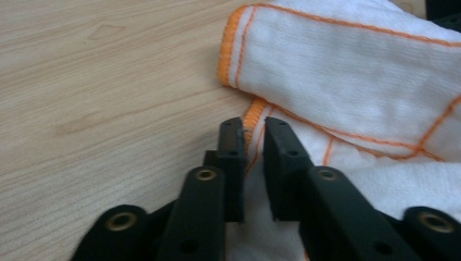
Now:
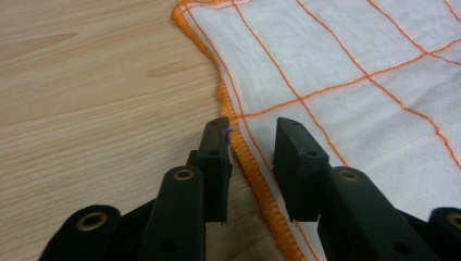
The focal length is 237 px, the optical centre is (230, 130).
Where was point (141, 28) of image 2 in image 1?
[52, 67]
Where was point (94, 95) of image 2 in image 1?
out of view
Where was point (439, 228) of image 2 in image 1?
on the gripper
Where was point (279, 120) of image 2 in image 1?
on the gripper
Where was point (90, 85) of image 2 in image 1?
out of view
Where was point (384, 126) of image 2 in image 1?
hidden
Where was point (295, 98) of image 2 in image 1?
hidden
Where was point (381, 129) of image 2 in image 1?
hidden
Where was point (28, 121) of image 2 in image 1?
out of view
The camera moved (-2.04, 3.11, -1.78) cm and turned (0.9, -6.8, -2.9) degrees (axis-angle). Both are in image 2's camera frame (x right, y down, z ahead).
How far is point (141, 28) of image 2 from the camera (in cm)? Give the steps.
Same point in image 1: (52, 67)
Lens distortion: small
With the camera's turn undone = (52, 67) rotated by (-0.9, 6.8, 2.9) degrees = (96, 68)
Disparity in x = 96 − 141 = -45 px
Pixels from centre = 96 − 230 = -134 px
Depth = (focal length × move right − pixels from centre × move ahead) ÷ disparity = (237 × (-2.04) − (-134) × (-1.78)) ÷ (-45) = (-483.48 − 238.52) ÷ (-45) = -722 ÷ (-45) = 16.0 cm
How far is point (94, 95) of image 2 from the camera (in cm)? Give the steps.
Same point in image 1: out of view, so can't triangulate
Depth by eye ≈ 13.0 cm
